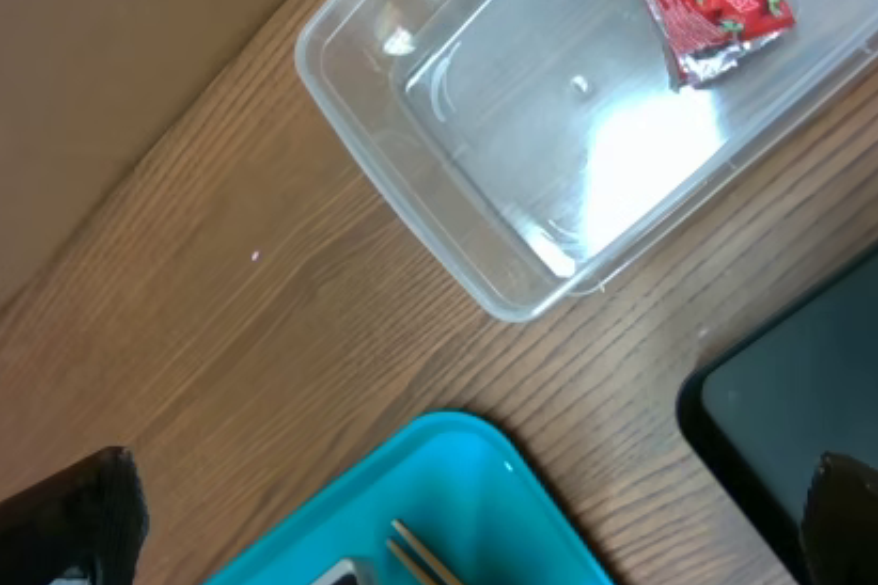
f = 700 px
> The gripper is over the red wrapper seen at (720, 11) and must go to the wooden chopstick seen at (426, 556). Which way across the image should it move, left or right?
left
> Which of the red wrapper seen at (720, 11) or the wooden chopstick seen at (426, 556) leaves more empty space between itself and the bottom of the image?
the red wrapper
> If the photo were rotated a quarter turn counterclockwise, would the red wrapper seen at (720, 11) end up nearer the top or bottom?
top
